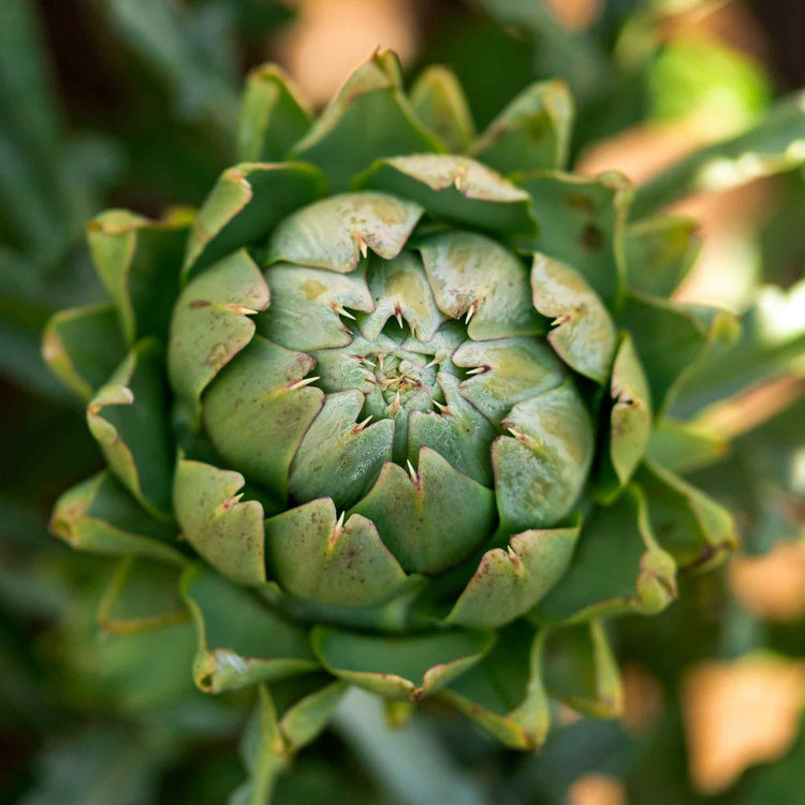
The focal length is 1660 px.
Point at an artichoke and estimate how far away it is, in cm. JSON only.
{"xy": [392, 412], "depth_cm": 26.3}
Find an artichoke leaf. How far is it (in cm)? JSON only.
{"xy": [400, 658], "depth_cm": 27.8}
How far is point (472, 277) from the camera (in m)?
0.277
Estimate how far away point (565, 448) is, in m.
0.273
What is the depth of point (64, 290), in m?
0.362
